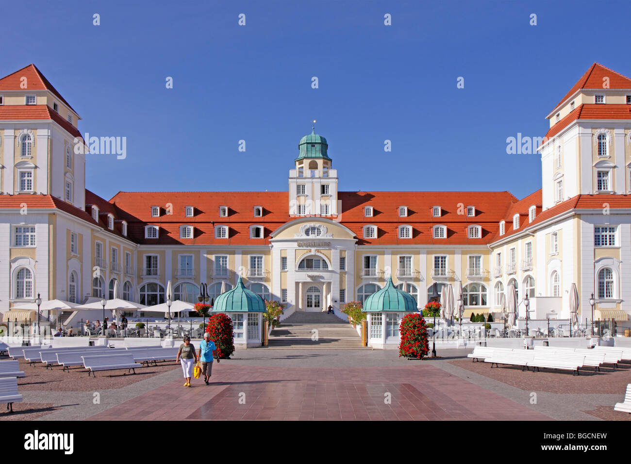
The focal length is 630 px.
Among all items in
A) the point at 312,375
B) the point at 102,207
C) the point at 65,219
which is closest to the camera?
the point at 312,375

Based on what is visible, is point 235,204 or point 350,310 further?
point 235,204

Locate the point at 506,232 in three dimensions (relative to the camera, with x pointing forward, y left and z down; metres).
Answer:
(52.94, -15.96, 0.02)

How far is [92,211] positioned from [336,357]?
2785 centimetres

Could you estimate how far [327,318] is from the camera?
160ft

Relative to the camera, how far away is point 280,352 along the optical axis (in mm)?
30250

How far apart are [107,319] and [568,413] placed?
36.4m

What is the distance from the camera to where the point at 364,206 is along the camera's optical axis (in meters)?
58.7

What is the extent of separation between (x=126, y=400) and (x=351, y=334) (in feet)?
83.9

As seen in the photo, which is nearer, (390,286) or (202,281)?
(390,286)

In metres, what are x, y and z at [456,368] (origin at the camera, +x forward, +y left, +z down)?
(22.56, -5.04, 4.88)

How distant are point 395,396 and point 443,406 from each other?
170 centimetres

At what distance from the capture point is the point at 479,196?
5953 centimetres

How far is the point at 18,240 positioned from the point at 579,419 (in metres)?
36.2

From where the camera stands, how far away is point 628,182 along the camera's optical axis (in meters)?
40.2

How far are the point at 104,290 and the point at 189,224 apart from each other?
11.9 meters

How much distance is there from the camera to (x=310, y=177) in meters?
58.4

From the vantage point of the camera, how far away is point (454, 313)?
44.8 m

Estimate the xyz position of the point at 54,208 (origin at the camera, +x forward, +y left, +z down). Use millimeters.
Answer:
(39031, 16116, -1454)

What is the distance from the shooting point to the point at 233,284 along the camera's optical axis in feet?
184

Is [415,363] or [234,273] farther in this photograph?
[234,273]

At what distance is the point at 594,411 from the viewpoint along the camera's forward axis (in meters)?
13.2
